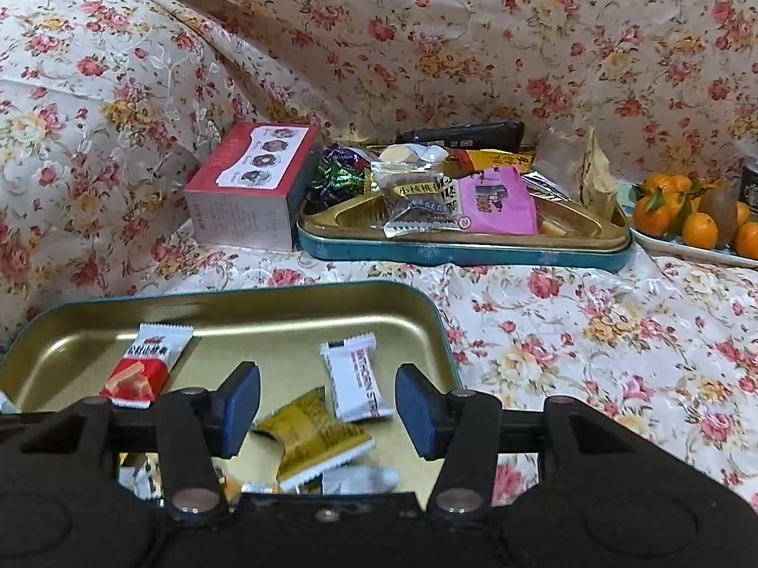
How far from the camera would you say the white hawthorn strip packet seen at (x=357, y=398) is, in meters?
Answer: Its depth is about 0.248 meters.
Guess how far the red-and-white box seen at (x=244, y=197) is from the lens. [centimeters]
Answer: I'd estimate 37.9 centimeters.
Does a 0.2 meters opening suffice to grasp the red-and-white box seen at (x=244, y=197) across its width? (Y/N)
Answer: Y
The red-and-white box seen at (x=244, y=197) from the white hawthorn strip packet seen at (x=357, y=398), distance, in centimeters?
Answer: Around 20.7 centimeters.
